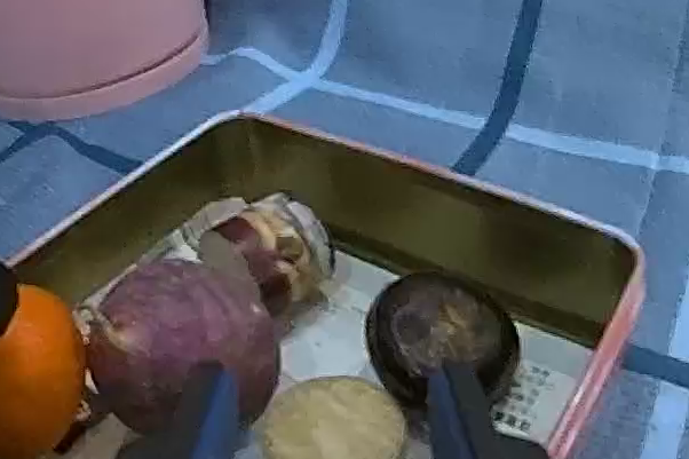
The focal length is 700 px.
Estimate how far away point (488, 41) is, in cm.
33.4
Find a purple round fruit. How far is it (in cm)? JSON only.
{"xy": [165, 319], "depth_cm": 16.2}
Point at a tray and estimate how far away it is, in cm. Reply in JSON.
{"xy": [572, 283], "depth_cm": 19.4}
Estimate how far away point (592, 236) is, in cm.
18.0
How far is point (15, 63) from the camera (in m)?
0.337
